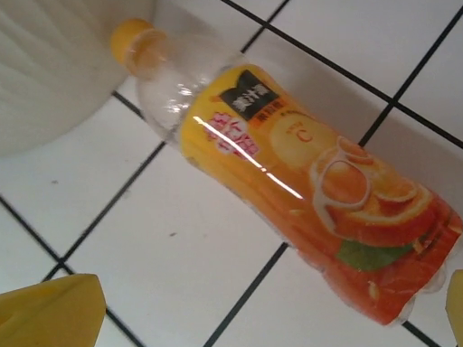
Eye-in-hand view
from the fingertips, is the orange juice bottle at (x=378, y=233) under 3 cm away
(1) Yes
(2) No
2

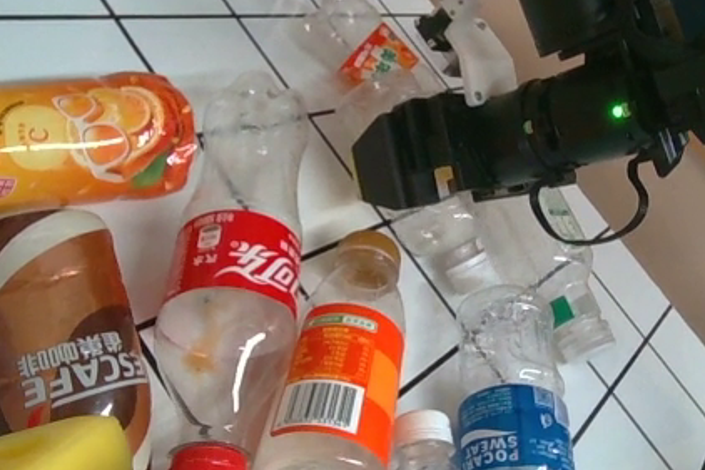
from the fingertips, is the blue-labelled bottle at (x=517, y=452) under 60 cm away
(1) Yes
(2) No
1

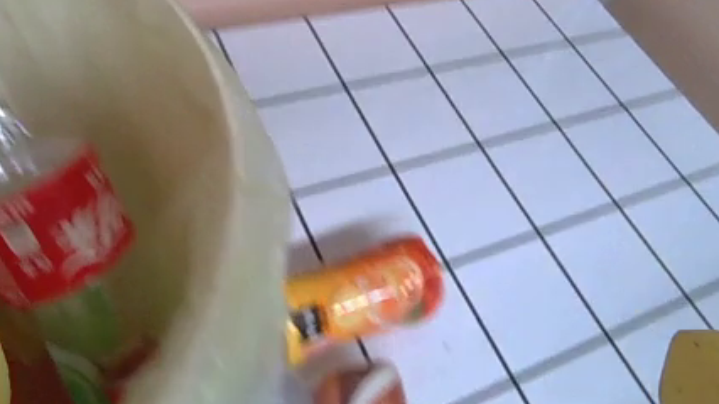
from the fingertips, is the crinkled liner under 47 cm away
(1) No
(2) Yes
2

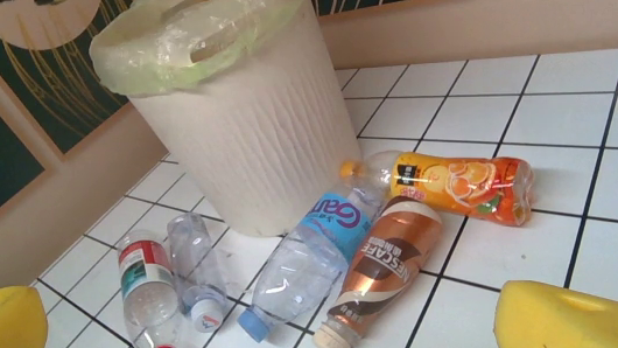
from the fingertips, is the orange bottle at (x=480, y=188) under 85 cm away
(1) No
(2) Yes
2

